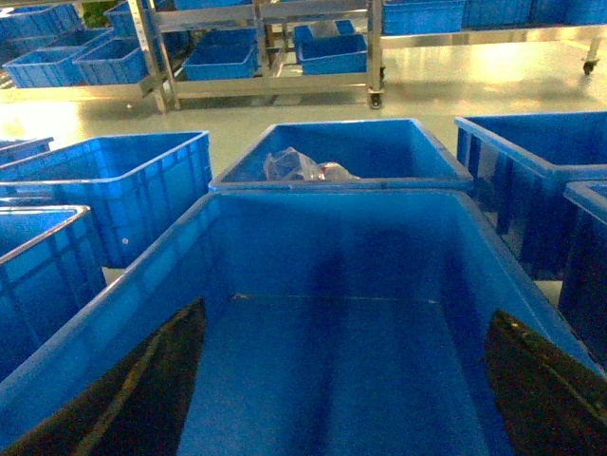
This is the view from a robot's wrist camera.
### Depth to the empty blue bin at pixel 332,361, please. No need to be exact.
Roughly 43 centimetres from the viewpoint.

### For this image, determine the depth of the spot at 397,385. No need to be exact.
Looks like 40 centimetres.

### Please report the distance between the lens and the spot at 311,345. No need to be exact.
The depth is 46 centimetres.

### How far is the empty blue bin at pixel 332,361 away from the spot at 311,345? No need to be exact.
~3 centimetres

